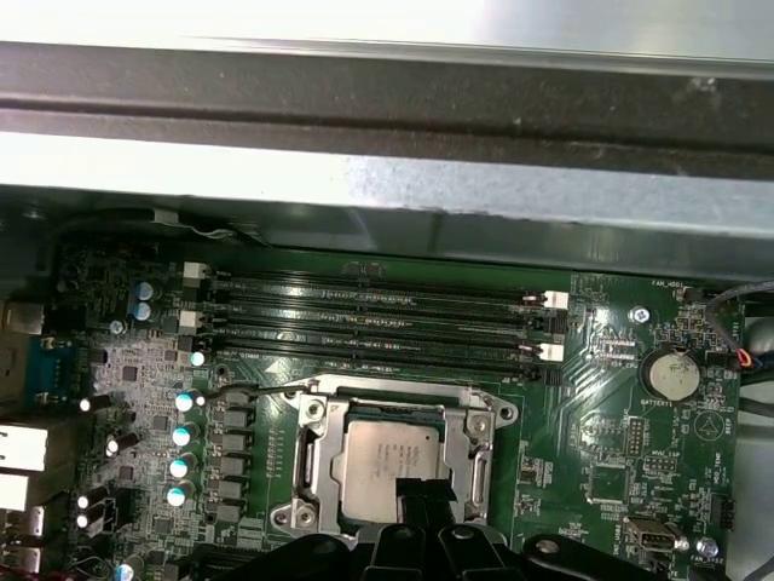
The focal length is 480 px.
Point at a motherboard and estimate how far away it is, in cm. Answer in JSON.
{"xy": [587, 386], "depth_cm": 20.2}
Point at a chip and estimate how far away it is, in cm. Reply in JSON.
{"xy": [130, 372], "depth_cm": 21.5}
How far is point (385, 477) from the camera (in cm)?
19.9
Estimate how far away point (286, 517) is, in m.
0.210
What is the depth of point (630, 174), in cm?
5.8
